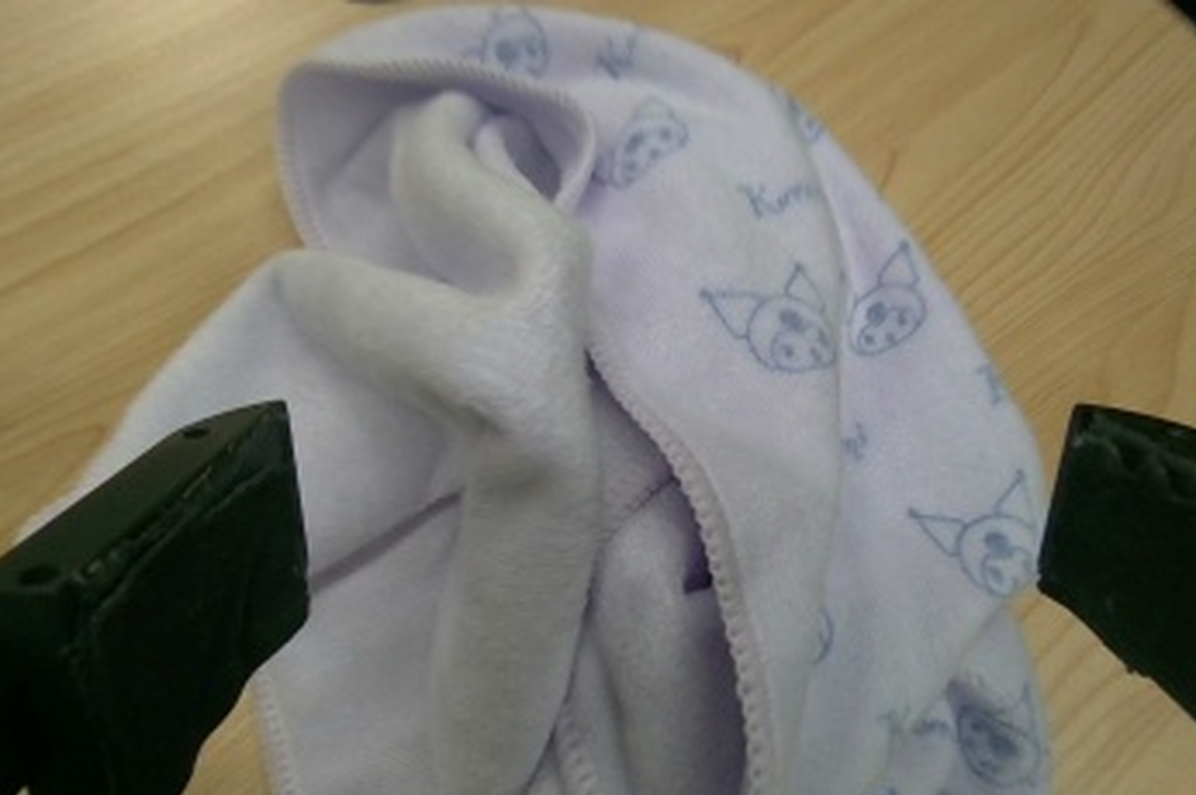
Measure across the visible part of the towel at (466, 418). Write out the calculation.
Physical span ≈ 19.8 cm
Edge pixels: (126, 418), (1021, 418)
Span in pixels = 1021 - 126 = 895 px
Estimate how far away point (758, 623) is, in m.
0.12
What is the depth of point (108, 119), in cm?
22.2
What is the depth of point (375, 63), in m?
0.19
